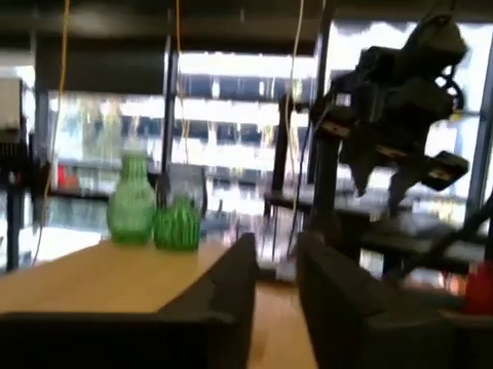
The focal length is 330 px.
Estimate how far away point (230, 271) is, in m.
0.076
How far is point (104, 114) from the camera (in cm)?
332.2
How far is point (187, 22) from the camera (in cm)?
313.3
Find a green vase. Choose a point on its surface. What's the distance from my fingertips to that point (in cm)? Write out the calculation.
Where the fingertips would meet: at (274, 246), depth ≈ 11.0 cm
Green vase: at (131, 205), depth ≈ 47.3 cm
Forward = object depth − fingertip depth = 47.3 − 11.0 = 36.3 cm
Right of the fingertips ≈ -16.9 cm
Down from the fingertips ≈ 0.6 cm
Total distance = √(forward² + right² + down²) = √(36.3² + (-16.9)² + 0.6²) = 40.0 cm
